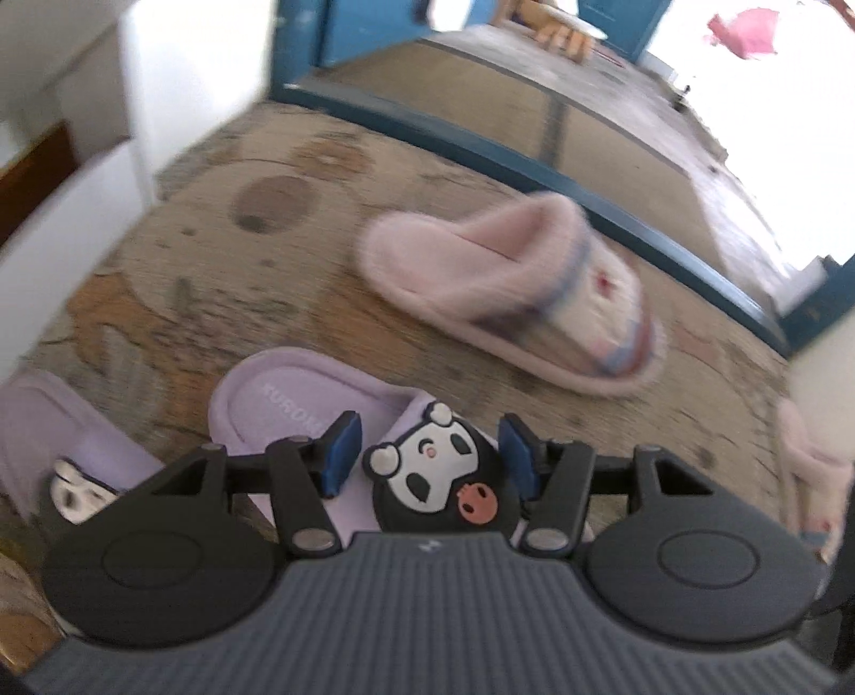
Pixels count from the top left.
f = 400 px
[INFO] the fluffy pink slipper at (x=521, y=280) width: 0.126 m.
